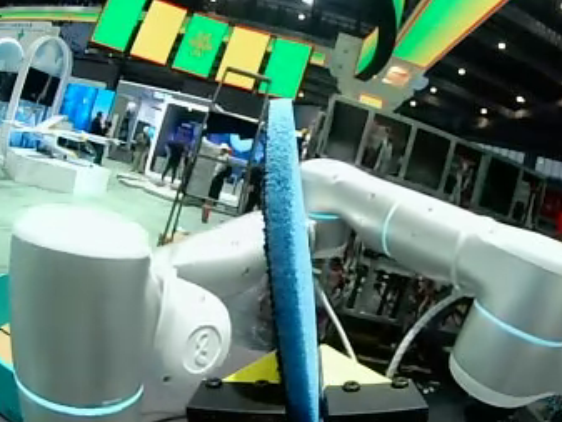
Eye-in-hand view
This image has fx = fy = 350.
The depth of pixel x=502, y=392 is 0.26 m.
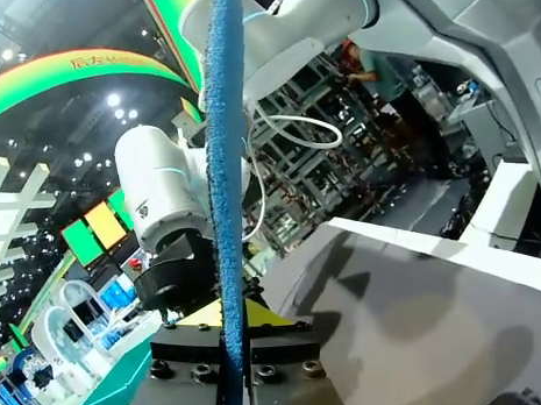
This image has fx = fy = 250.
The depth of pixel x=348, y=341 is 0.33 m.
